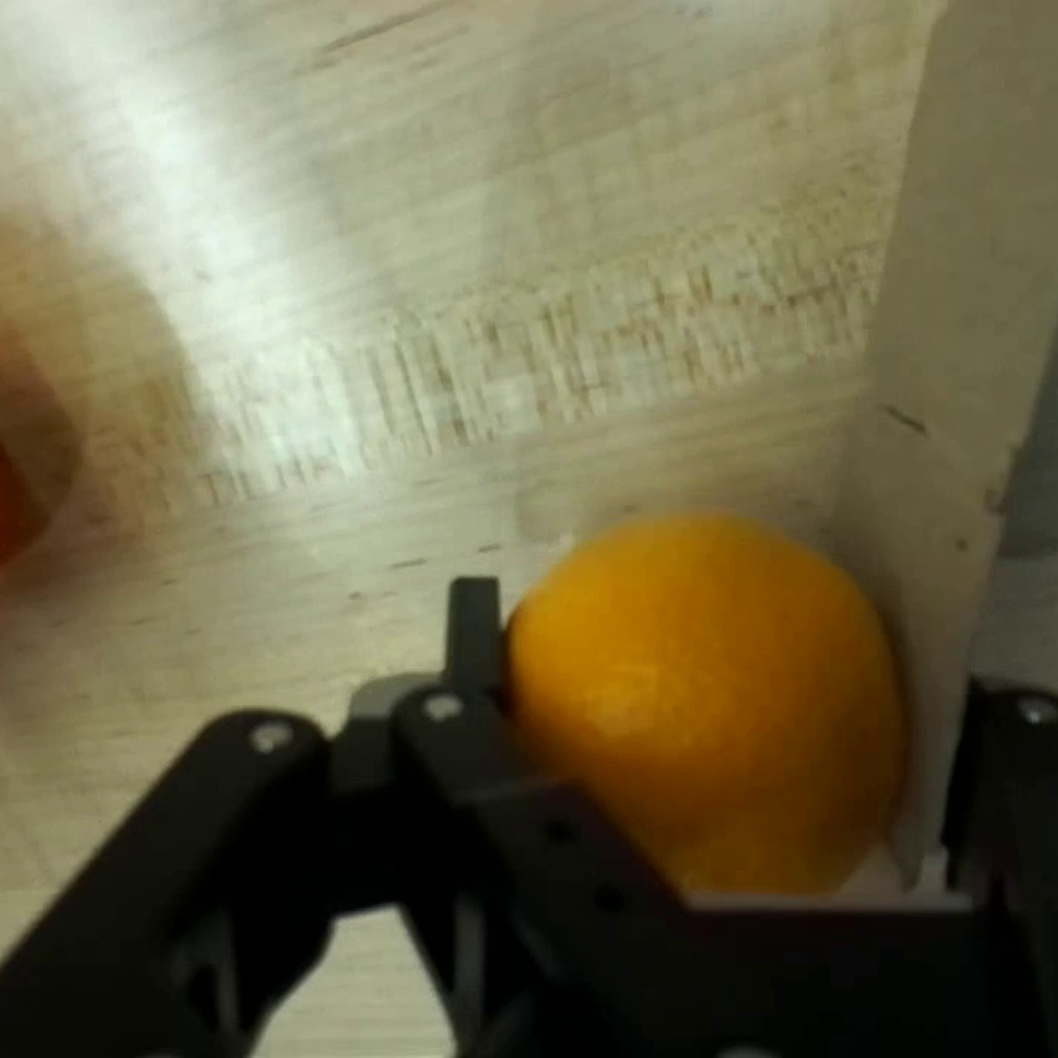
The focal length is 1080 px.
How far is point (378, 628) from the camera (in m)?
0.20
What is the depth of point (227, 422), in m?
0.20
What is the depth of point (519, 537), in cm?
18.9
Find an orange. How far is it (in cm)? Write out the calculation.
Position in the image: (703, 663)
Edges: (568, 555), (881, 836)
Span in pixels = √((881 - 568)² + (836 - 555)²) = 421 px
Real span ≈ 5.3 cm
Distance = focal length × real span / span in pixels = 1080 × 5.3 / 421 = 13.6 cm
